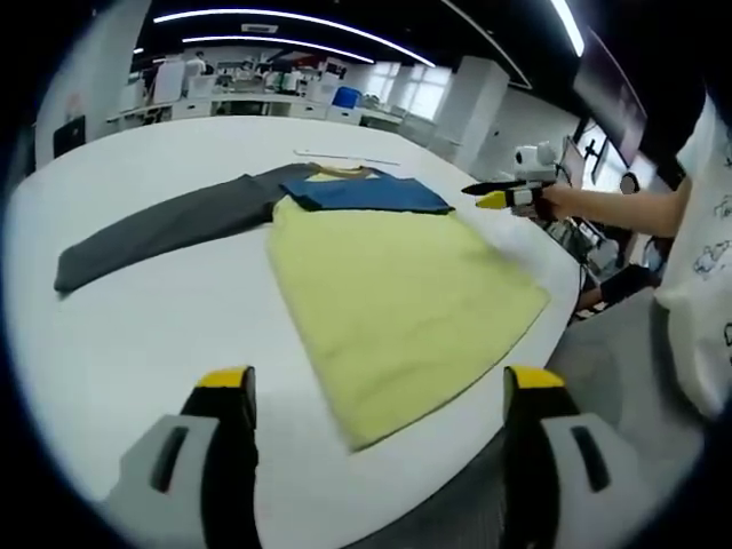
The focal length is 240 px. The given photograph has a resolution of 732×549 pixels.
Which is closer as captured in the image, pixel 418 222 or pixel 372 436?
pixel 372 436

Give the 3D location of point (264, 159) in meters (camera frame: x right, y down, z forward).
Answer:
(-0.225, -0.217, 0.410)

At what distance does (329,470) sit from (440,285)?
219 mm

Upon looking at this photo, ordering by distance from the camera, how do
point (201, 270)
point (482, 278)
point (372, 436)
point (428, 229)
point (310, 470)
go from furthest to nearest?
1. point (428, 229)
2. point (482, 278)
3. point (201, 270)
4. point (372, 436)
5. point (310, 470)

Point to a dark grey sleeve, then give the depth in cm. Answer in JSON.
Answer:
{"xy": [173, 223], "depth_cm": 20.3}

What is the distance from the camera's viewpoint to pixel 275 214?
26.7 centimetres

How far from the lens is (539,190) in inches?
13.16

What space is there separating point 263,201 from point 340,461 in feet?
0.969

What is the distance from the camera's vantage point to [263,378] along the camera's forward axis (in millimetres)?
136

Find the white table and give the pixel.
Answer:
[137, 343]

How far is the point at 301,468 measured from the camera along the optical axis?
10.0 centimetres

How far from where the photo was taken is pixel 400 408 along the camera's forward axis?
0.149m

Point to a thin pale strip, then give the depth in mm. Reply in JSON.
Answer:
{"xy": [343, 157], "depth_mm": 548}

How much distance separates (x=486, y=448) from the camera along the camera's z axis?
0.444 feet

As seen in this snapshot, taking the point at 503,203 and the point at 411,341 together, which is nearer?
the point at 411,341

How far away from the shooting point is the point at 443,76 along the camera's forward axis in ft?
13.916

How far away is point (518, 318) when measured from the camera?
0.270 m

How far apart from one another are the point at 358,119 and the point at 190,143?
7.745 ft

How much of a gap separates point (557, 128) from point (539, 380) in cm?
552.6

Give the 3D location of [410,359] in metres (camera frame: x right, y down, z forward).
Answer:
(0.026, 0.073, 0.184)
